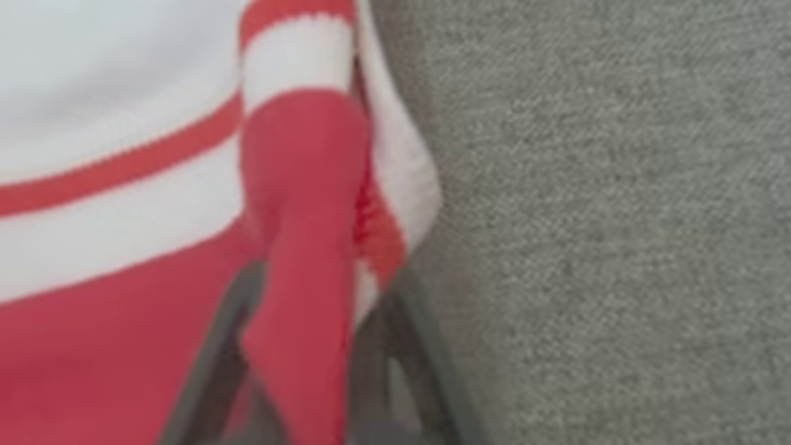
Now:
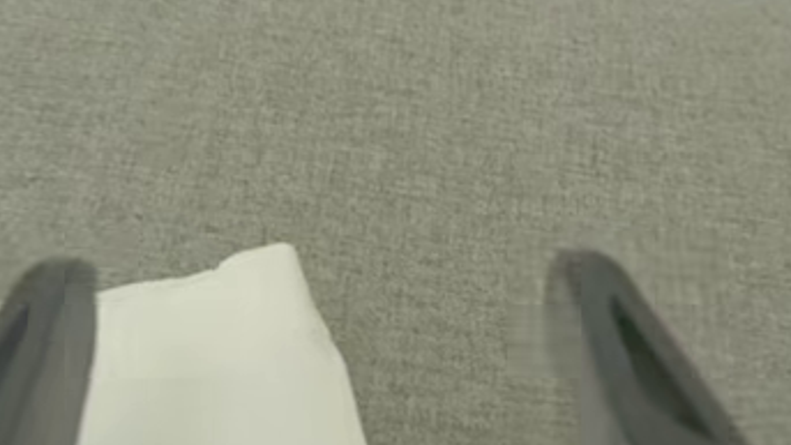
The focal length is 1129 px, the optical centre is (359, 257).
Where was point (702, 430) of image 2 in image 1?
on the gripper
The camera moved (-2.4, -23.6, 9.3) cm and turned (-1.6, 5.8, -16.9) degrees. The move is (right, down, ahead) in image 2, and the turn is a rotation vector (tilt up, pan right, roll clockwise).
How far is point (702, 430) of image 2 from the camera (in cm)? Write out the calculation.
In image 1: it moves with the camera, so can't triangulate
Depth by eye: about 8.7 cm
